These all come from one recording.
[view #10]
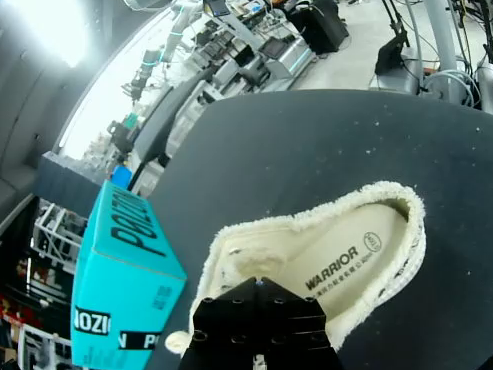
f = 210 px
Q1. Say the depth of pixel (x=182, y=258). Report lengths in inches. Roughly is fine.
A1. The distance between the camera and pixel (x=182, y=258) comes out to 13 in.

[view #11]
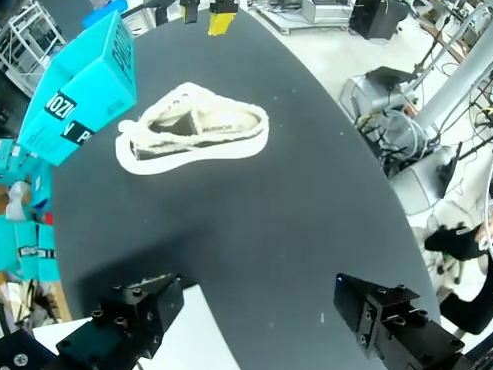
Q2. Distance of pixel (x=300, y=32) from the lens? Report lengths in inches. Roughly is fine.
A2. The picture puts pixel (x=300, y=32) at a depth of 61 in.

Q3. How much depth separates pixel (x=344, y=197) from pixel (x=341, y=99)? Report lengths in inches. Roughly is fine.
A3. Measured from the camera, pixel (x=341, y=99) sits behind pixel (x=344, y=197) by 31 in.

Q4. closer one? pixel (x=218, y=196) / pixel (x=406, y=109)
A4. Between pixel (x=218, y=196) and pixel (x=406, y=109), the one that comes first in depth is pixel (x=218, y=196).

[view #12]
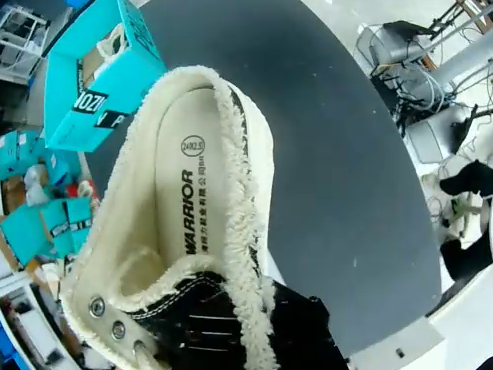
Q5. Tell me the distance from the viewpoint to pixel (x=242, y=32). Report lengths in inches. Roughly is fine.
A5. Pixel (x=242, y=32) has a depth from the camera of 15 in.

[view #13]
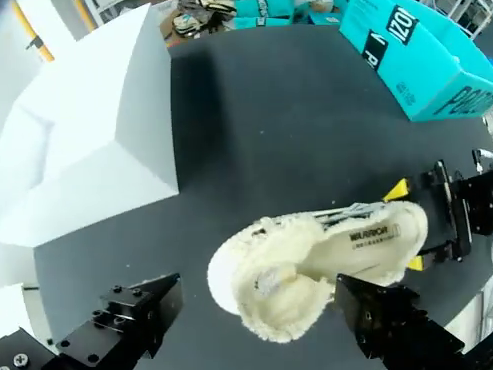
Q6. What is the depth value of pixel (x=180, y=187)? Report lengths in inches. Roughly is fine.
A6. The range from the camera to pixel (x=180, y=187) is 10 in.

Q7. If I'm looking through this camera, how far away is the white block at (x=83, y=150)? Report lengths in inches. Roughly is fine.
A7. Measured from the camera, the white block at (x=83, y=150) is 5 in away.

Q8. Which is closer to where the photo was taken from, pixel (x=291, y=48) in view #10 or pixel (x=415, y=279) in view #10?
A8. In the depth comparison of pixel (x=291, y=48) in view #10 and pixel (x=415, y=279) in view #10, the closer one is pixel (x=415, y=279) in view #10.

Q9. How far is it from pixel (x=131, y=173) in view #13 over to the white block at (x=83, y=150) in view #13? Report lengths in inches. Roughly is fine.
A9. The estimated distance from the white block at (x=83, y=150) in view #13 to pixel (x=131, y=173) in view #13 is 2 in.

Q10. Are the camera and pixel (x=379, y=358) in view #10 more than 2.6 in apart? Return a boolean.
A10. True

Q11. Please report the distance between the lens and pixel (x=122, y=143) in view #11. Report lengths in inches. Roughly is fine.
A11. From the lens, pixel (x=122, y=143) in view #11 is about 12 in away.

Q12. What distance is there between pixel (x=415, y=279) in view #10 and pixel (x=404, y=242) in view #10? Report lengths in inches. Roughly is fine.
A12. Going straight from pixel (x=415, y=279) in view #10 to pixel (x=404, y=242) in view #10 covers 2 in.

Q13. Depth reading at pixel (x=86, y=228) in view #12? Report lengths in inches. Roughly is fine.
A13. The distance between the lens and pixel (x=86, y=228) in view #12 is 42 in.

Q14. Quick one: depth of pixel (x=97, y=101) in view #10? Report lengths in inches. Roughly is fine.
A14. The camera sees pixel (x=97, y=101) in view #10 at a depth of 146 in.

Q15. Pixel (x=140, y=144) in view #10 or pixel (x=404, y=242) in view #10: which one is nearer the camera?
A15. Of pixel (x=140, y=144) in view #10 and pixel (x=404, y=242) in view #10, the one in front from the camera's view is pixel (x=404, y=242) in view #10.

